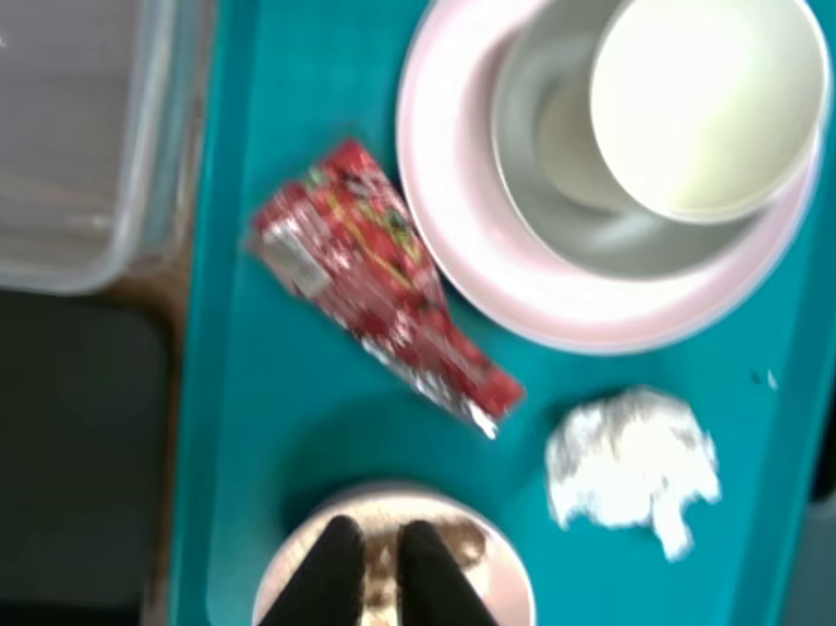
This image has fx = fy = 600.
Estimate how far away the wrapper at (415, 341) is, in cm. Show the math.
Actual size ≈ 13.3 cm
Edges: (295, 182), (485, 434)
Size in the image = √((485 - 295)² + (434 - 182)²) = 316 px
Depth = focal length × actual size / size in the image = 600 × 13.3 / 316 = 25.3 cm
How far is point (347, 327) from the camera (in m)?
0.259
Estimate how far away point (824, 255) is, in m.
0.285
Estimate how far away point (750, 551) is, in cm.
30.8
